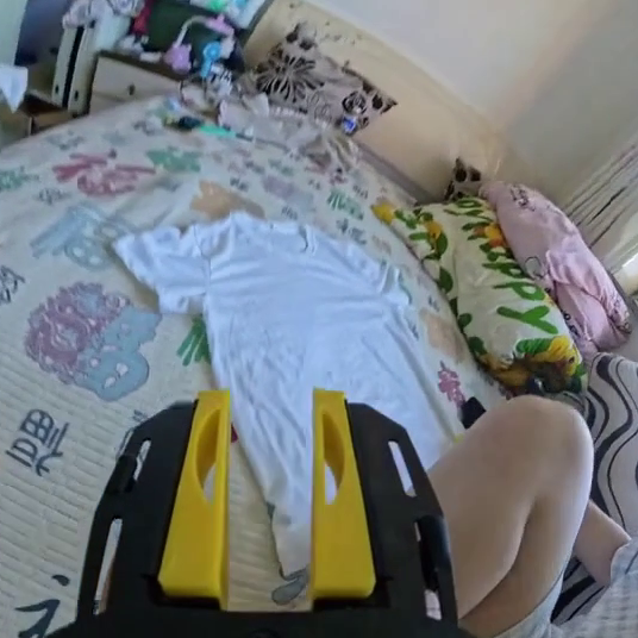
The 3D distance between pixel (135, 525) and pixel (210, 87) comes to 176 cm.
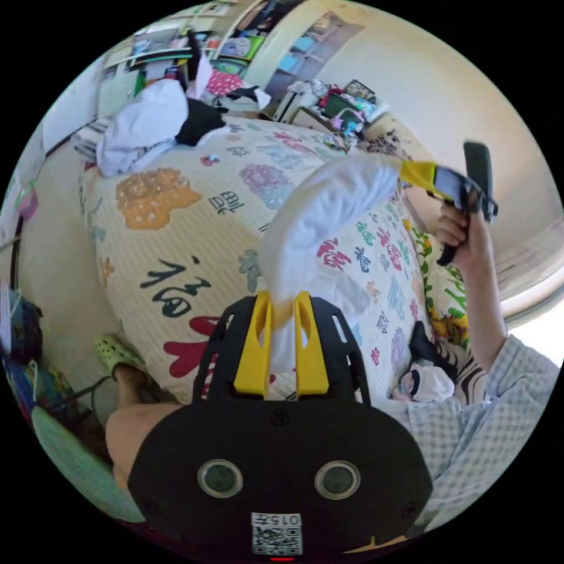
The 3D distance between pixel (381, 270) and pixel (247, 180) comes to 54 cm.
